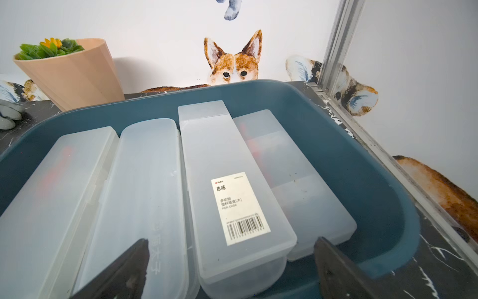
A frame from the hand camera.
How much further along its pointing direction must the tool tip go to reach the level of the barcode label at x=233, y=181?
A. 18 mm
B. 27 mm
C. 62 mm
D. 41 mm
C
